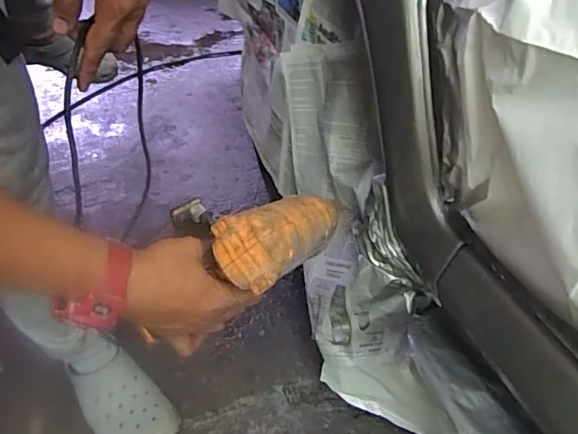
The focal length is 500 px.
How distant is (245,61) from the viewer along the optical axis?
3.787ft

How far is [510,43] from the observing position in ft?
1.31

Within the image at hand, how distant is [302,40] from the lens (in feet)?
2.75

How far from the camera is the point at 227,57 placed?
74.52 inches

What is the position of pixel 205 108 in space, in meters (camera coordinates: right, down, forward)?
(-0.271, -0.348, 1.623)

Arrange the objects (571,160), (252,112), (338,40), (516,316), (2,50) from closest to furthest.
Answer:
(571,160)
(2,50)
(516,316)
(338,40)
(252,112)

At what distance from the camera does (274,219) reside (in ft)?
1.44

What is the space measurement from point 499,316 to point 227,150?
3.360 feet

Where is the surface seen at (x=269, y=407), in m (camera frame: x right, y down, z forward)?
(-0.035, 0.331, 0.857)

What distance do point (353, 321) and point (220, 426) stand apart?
0.964 feet

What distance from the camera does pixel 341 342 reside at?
78.7 centimetres

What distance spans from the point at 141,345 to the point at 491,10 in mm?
761

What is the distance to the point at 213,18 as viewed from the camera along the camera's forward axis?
2.19 m

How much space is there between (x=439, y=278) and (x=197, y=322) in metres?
0.31

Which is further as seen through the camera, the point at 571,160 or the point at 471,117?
the point at 471,117

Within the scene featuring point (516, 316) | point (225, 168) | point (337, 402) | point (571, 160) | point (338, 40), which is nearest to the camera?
point (571, 160)

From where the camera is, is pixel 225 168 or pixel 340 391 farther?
pixel 225 168

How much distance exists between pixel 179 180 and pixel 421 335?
838 millimetres

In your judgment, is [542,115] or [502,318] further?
[502,318]

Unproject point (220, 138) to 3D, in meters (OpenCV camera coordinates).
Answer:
(-0.201, -0.228, 1.472)

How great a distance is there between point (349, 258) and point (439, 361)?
0.21m

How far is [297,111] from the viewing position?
894 mm

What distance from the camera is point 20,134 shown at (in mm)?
513
